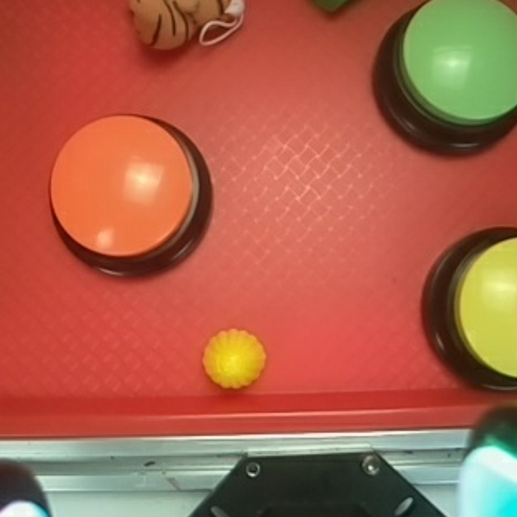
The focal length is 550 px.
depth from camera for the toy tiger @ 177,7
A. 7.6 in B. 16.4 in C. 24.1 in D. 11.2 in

D

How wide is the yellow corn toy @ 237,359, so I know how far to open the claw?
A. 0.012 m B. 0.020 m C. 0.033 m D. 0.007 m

C

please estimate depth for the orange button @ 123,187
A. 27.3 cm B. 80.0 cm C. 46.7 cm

A

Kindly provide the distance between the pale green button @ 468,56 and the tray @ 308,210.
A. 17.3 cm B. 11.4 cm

B

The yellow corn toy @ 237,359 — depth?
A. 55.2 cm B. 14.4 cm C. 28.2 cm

C

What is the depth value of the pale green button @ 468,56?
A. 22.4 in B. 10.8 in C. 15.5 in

B

